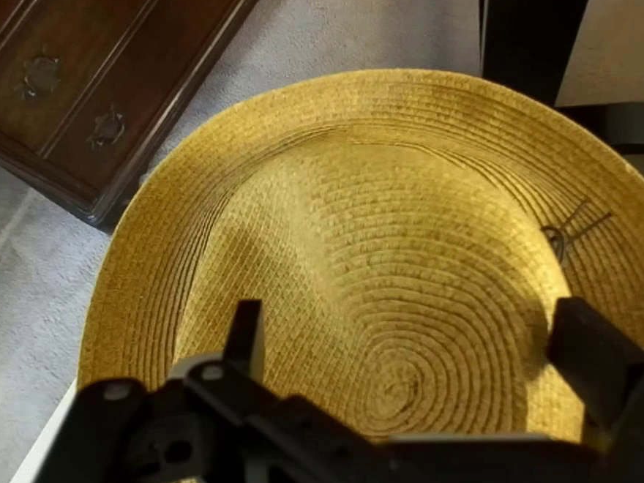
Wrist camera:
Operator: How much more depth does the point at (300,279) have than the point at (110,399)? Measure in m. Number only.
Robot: 0.110
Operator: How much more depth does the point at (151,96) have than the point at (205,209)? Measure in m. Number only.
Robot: 0.710
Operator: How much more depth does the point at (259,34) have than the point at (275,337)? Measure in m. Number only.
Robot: 0.955
